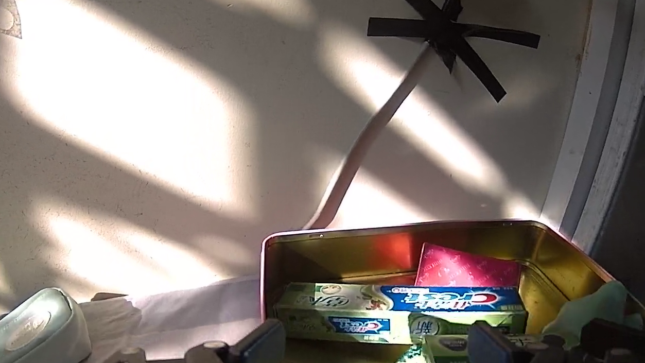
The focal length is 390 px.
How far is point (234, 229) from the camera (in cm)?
36.2
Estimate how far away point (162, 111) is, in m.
0.27
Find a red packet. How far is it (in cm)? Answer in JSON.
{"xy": [442, 266], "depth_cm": 34.5}
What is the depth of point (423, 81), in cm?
36.8
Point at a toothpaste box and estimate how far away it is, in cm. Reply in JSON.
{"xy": [368, 313], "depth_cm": 28.7}
